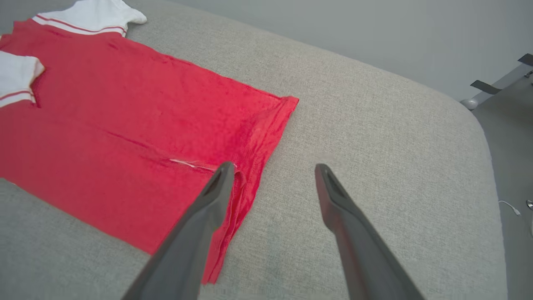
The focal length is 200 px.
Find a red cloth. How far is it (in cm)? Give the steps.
Location: (134, 111)
Opposite edges: (82, 220), (157, 52)
Size in pixels = √((157 - 82)² + (220 - 52)²) = 184 px
Physical size ≈ 23.4 cm
Distance from the camera = focal length × physical size / size in pixels = 200 × 23.4 / 184 = 25.4 cm
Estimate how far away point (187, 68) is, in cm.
28.8
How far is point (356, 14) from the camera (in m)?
0.461
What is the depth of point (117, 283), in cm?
18.8
